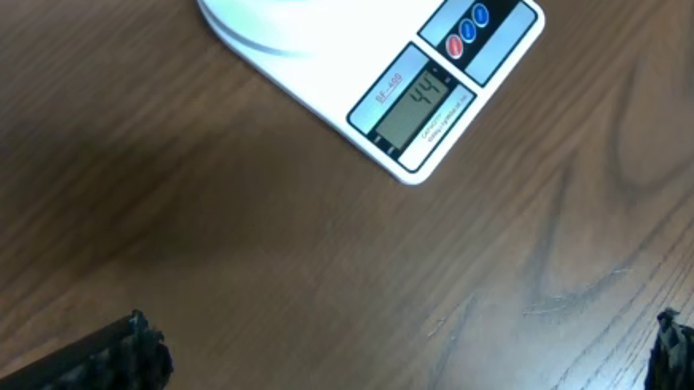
The approach-axis offset between the TCP and the scale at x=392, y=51 is 259 millimetres.
To bring the tool in line with the scale, nudge it left.
